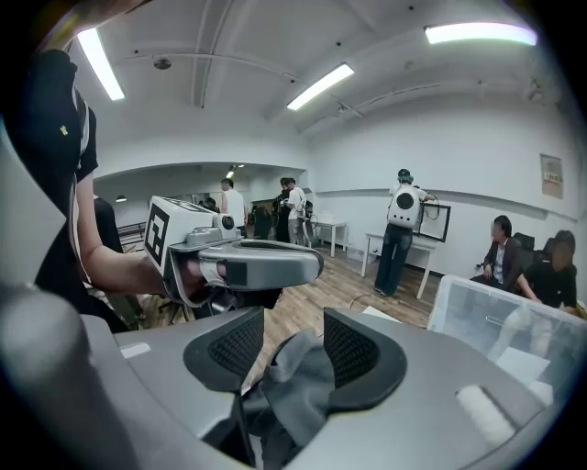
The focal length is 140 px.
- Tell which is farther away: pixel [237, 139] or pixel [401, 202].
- Pixel [237, 139]
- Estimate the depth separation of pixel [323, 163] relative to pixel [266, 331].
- 7 ft
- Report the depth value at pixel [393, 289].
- 5 ft
